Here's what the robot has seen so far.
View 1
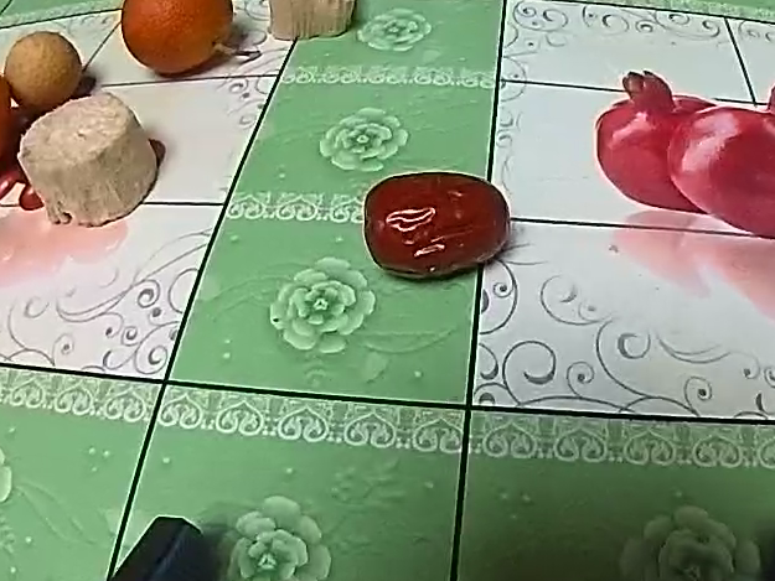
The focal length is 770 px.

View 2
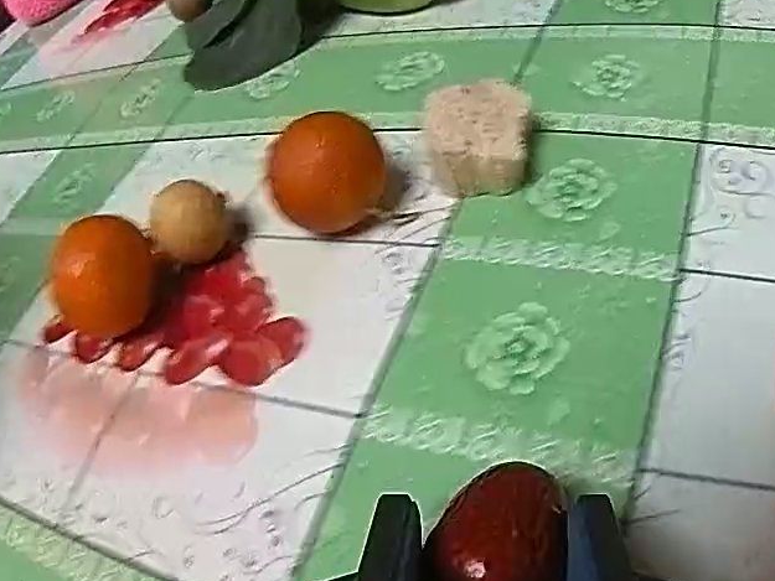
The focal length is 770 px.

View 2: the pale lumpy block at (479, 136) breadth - 2.7 centimetres.
